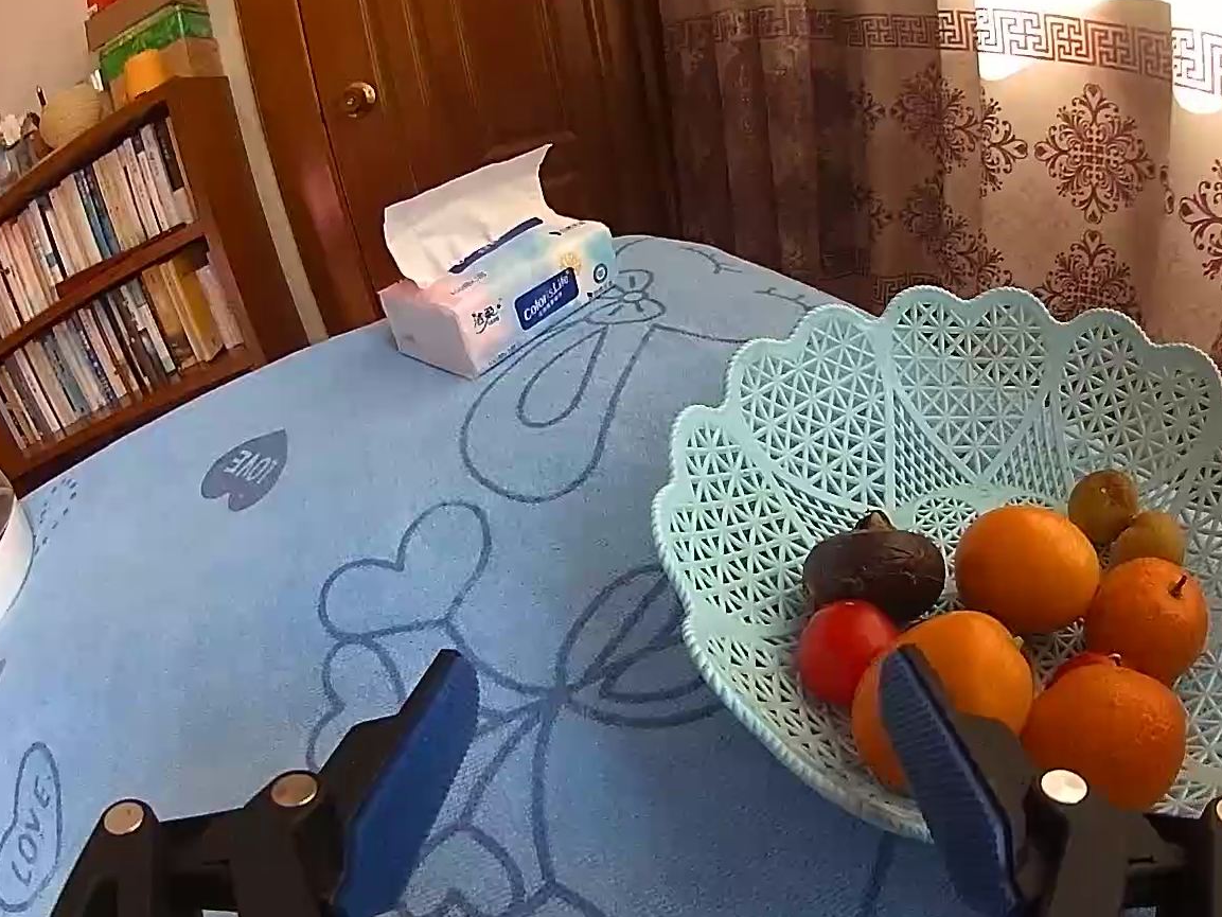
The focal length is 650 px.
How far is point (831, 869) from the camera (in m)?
0.136
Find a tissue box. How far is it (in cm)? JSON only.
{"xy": [505, 293], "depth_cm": 34.7}
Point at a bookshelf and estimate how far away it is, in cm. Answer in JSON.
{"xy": [228, 226], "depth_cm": 88.0}
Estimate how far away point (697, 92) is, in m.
0.892
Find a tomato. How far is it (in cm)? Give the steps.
Location: (846, 633)
Endpoints: (809, 692), (870, 604)
Span in the image = sqrt((870 - 809)^2 + (692 - 604)^2) = 107 px
True span ≈ 2.6 cm
Depth = focal length * true span / span in the image = 650 * 2.6 / 107 = 15.8 cm
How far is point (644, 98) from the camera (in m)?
1.133
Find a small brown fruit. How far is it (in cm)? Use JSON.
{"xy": [1152, 536], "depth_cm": 16.6}
